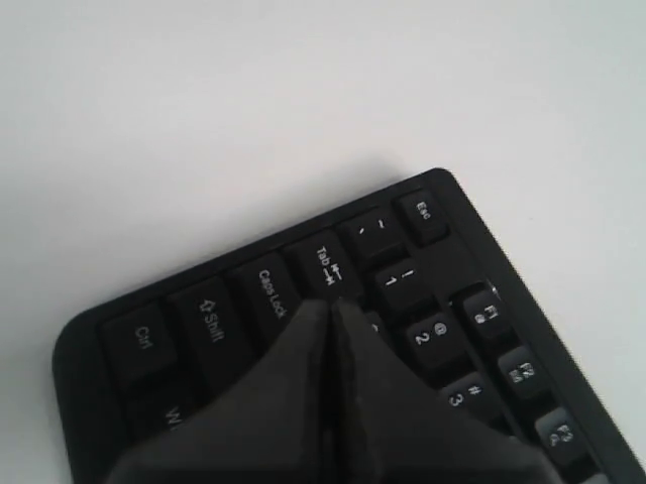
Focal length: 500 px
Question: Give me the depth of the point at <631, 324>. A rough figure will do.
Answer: approximately 18cm

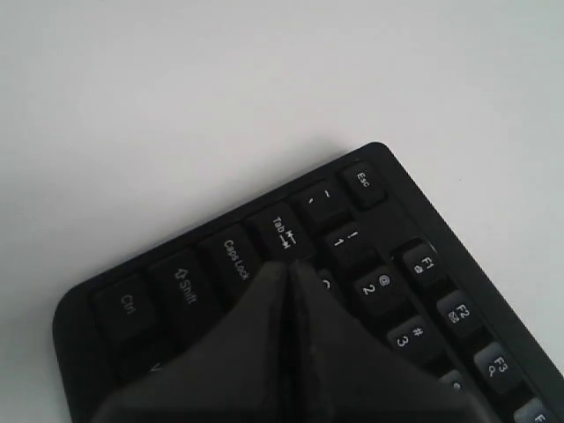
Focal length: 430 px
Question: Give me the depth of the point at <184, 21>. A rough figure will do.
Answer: approximately 22cm

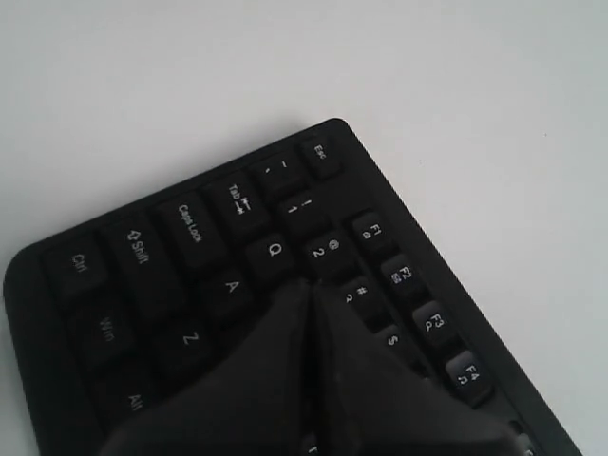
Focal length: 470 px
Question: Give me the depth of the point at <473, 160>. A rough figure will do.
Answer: approximately 22cm

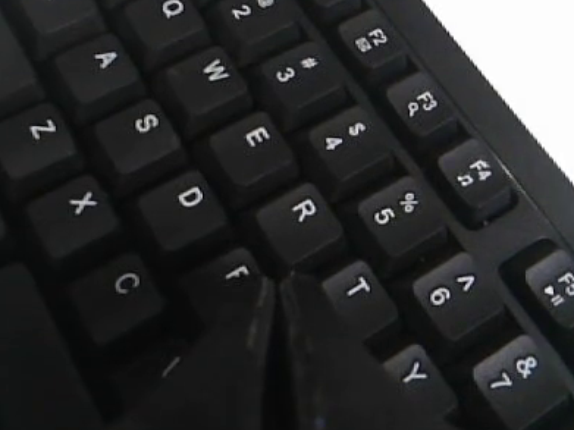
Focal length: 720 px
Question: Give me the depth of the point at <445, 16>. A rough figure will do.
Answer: approximately 20cm

